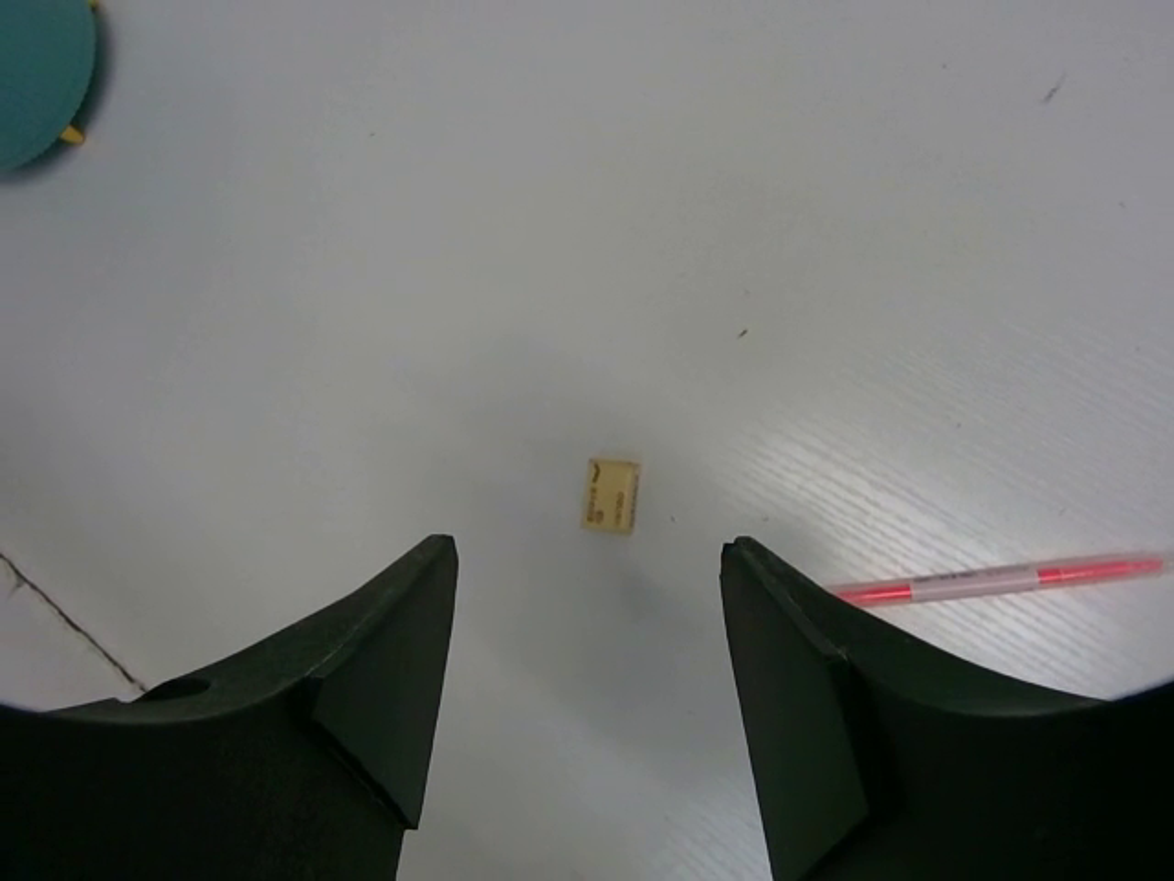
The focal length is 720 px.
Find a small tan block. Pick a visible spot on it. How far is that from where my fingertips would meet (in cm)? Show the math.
Where the fingertips would meet: pixel (586, 554), depth ≈ 14.9 cm
Small tan block: pixel (613, 481), depth ≈ 32.5 cm
Forward = object depth - fingertip depth = 32.5 - 14.9 = 17.6 cm
Right of the fingertips ≈ 0.9 cm
Down from the fingertips ≈ -0.7 cm
Total distance = √(forward² + right² + down²) = √(17.6² + 0.9² + (-0.7)²) = 17.6 cm
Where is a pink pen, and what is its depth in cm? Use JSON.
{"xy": [1066, 573], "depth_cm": 28.3}
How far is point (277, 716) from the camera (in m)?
0.066
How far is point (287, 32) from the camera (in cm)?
41.4
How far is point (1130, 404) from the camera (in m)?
0.285
